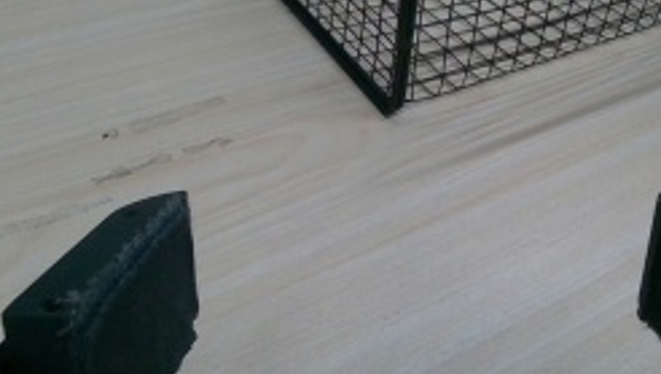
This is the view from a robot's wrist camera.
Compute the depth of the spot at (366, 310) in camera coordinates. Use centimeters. 18.1 centimeters
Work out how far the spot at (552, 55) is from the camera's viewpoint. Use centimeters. 27.6 centimeters
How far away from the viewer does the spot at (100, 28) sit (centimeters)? 29.7 centimeters
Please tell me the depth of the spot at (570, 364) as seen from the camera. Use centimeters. 16.6 centimeters
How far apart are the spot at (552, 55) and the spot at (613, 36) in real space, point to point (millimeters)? 38 millimeters
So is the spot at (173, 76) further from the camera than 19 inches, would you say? no
